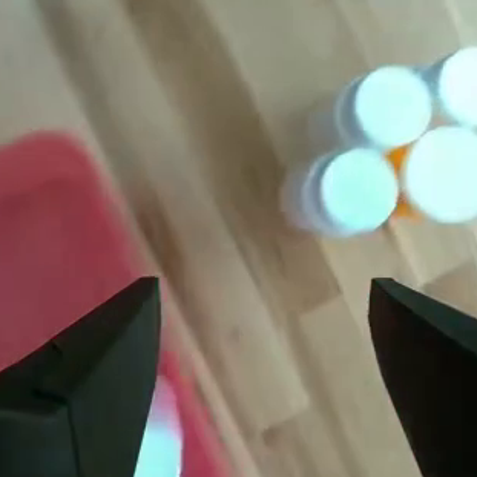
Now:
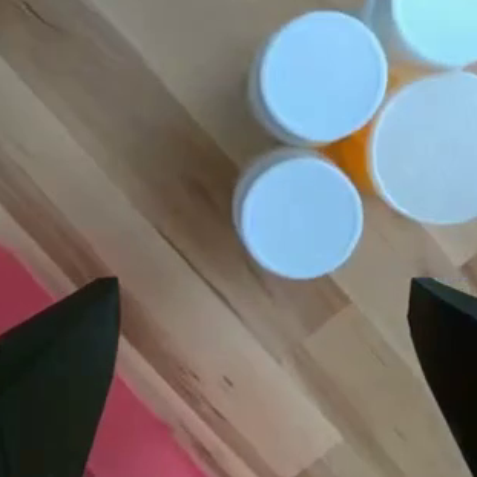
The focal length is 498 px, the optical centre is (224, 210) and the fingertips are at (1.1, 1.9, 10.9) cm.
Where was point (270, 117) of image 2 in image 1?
[351, 122]
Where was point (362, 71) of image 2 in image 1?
[416, 108]
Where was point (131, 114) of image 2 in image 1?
[219, 110]
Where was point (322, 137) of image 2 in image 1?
[385, 141]
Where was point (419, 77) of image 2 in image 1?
[444, 125]
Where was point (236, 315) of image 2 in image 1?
[254, 278]
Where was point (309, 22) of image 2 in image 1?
[386, 72]
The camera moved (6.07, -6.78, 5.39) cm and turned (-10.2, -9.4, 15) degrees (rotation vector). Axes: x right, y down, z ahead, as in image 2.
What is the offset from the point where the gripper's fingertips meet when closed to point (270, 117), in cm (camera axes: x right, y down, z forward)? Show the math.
In image 1: (351, 122)
Lens distortion: small
With the camera's turn undone = (351, 122) rotated by (10.2, 9.4, -15) degrees = (409, -26)
Parallax in y = -26 - 117 = -143 px
Pixels from centre = -26 - 210 = -236 px
Depth = (focal length * move down - pixels from centre * move ahead) / parallax = (498 * (-6.78) - (-236) * 5.39) / (-143) = (-3376.44 - (-1272.04)) / (-143) = -2104.4 / (-143) = 14.7 cm
Right of the camera = (x - centre x) * depth / focal length = (270 - 224) * 14.7 / 498 = 1.4 cm
Down from the camera = (y - centre y) * depth / focal length = (117 - 210) * 14.7 / 498 = -2.7 cm
Offset = (right, down, depth) - fingertips = (1.4, -2.7, 14.7) - (1.1, 1.9, 10.9) = (0.3, -4.6, 3.8) cm
If I closed now, would that point be between the fingertips? no
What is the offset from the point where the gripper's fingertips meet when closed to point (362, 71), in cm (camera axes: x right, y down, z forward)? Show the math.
In image 1: (416, 108)
Lens distortion: small
With the camera's turn undone = (416, 108) rotated by (10.2, 9.4, -15) degrees = (482, -67)
Parallax in y = -67 - 71 = -138 px
Pixels from centre = -67 - 210 = -277 px
Depth = (focal length * move down - pixels from centre * move ahead) / parallax = (498 * (-6.78) - (-277) * 5.39) / (-138) = (-3376.44 - (-1493.03)) / (-138) = -1883.41 / (-138) = 13.6 cm
Right of the camera = (x - centre x) * depth / focal length = (362 - 224) * 13.6 / 498 = 3.8 cm
Down from the camera = (y - centre y) * depth / focal length = (71 - 210) * 13.6 / 498 = -3.8 cm
Offset = (right, down, depth) - fingertips = (3.8, -3.8, 13.6) - (1.1, 1.9, 10.9) = (2.7, -5.7, 2.7) cm
If I closed now, would that point be between the fingertips? no
